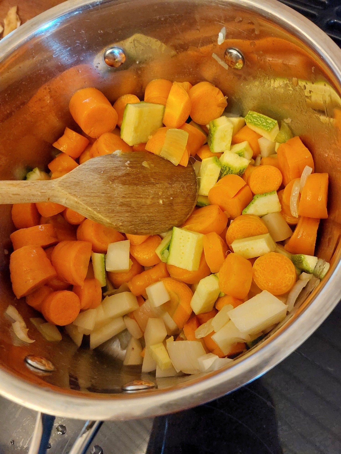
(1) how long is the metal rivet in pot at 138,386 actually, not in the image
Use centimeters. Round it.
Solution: 2 cm or so.
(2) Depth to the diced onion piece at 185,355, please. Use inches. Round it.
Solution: Its depth is about 10 in.
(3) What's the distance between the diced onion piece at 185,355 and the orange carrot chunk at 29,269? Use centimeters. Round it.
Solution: Straight line: 10 cm.
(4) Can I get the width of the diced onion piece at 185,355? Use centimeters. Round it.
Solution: About 2 cm, judging by the image.
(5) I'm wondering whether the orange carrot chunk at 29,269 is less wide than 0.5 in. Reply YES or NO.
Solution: NO
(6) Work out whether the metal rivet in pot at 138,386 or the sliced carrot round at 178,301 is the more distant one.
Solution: The sliced carrot round is deeper.
